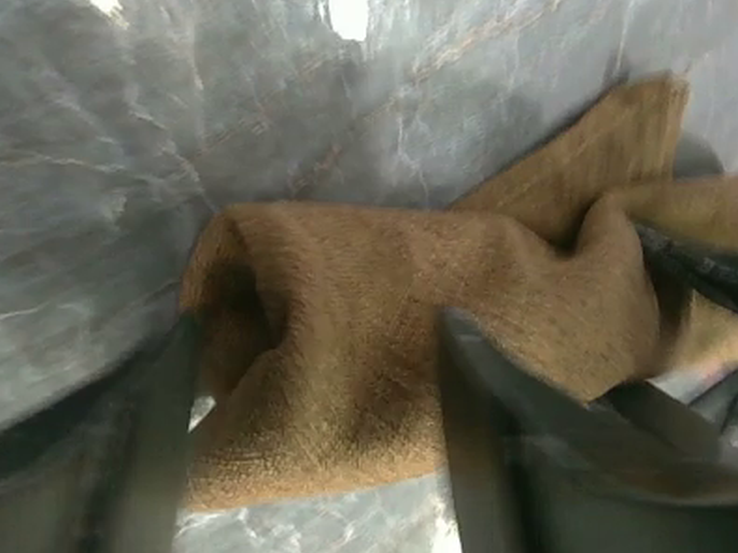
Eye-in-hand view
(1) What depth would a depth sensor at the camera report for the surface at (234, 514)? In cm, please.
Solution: 21.1 cm.
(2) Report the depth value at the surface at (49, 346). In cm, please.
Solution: 14.2 cm.
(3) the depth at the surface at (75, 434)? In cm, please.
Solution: 8.4 cm.
